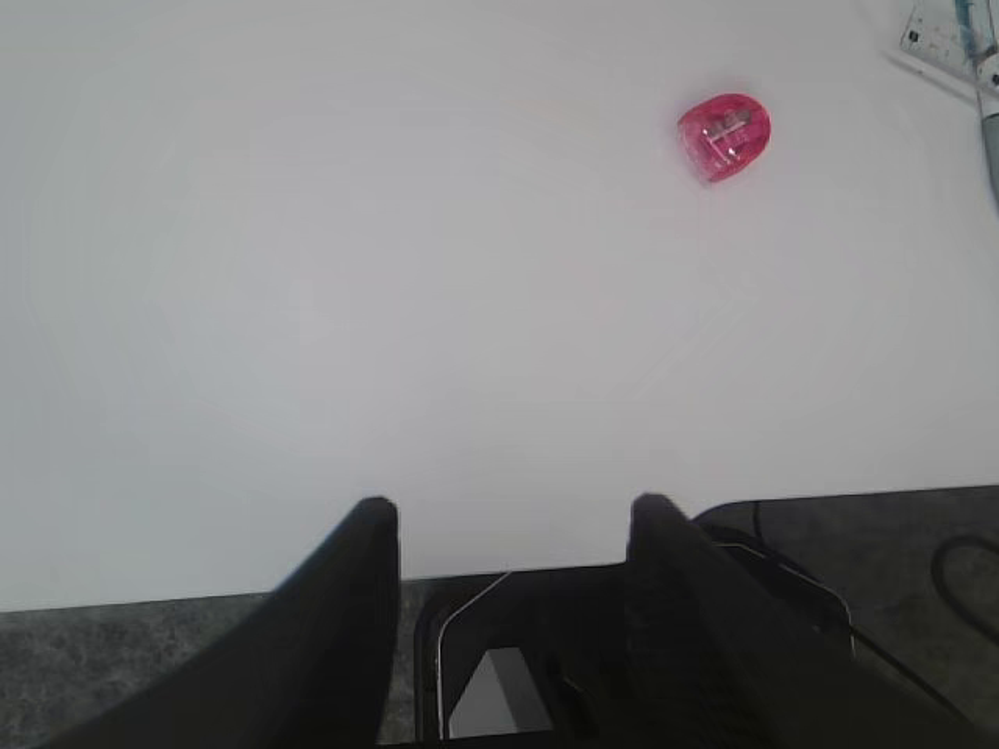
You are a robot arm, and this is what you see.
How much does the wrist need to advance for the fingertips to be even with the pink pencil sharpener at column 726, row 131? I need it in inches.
About 11.1 inches.
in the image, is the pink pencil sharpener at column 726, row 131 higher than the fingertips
Yes.
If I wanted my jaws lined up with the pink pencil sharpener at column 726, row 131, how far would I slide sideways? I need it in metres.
Around 0.104 metres right.
